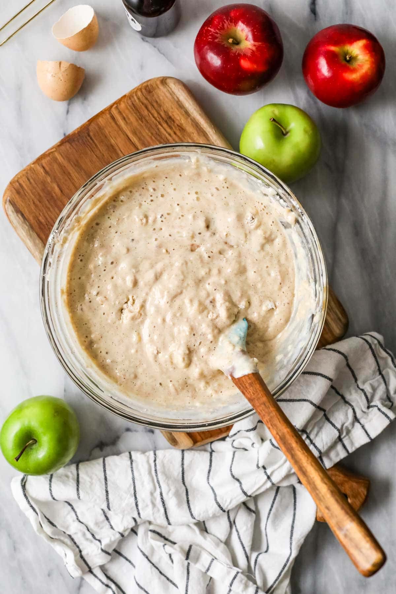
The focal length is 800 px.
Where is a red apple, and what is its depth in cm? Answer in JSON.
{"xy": [238, 49], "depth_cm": 72.1}
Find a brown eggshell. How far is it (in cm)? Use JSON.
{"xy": [59, 79], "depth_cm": 75.2}
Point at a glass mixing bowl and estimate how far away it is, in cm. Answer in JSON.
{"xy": [63, 323], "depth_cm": 71.7}
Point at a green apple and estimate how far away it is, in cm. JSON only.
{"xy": [282, 140], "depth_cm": 72.4}
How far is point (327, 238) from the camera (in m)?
0.774
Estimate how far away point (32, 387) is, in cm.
79.3
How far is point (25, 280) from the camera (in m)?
0.784
